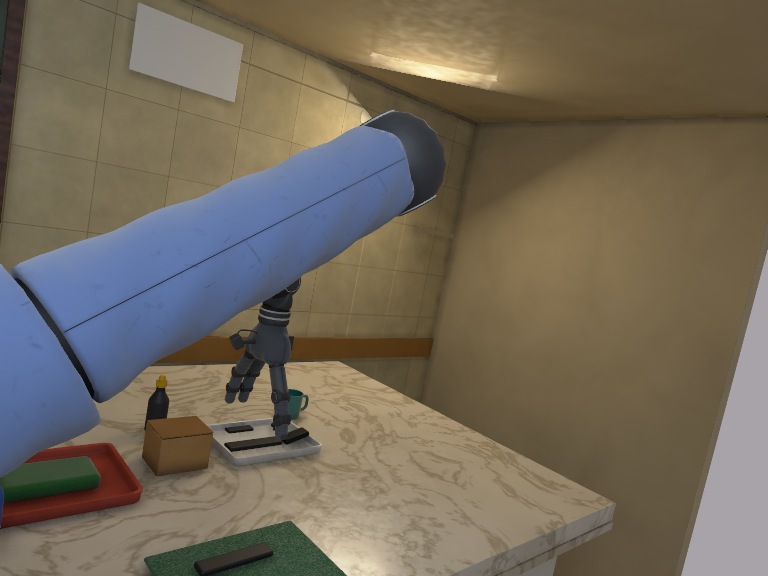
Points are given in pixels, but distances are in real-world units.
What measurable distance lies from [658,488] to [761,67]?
181.0 centimetres

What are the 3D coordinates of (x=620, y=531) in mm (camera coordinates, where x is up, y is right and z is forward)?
(-1178, 1145, 2664)

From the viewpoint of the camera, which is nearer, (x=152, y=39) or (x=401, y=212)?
(x=401, y=212)

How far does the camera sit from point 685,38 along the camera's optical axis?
1.743 meters

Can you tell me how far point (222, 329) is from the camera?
2644 mm

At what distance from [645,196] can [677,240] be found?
27.2 cm

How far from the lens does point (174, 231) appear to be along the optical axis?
0.419 metres

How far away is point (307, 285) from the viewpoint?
2.914 meters

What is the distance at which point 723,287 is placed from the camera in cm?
240.8

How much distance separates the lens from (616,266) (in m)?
2.766

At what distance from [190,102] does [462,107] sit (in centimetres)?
155.1

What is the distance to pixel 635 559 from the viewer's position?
2.603 meters

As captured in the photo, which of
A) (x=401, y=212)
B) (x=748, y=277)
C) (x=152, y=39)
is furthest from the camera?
(x=748, y=277)

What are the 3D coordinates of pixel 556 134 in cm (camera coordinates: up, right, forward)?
(85.6, 96.2, 306.8)

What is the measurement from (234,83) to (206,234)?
2205mm

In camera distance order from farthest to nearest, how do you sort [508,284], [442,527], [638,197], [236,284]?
[508,284] > [638,197] > [442,527] > [236,284]

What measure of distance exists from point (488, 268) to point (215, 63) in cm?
188.6

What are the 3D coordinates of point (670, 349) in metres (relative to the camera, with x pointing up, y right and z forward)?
(-0.285, 1.328, 2.552)

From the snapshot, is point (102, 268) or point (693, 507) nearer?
point (102, 268)

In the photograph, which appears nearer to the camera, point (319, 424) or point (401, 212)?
point (401, 212)

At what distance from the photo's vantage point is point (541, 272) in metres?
3.079

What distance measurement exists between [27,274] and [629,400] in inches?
109.21

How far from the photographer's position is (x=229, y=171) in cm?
250.5
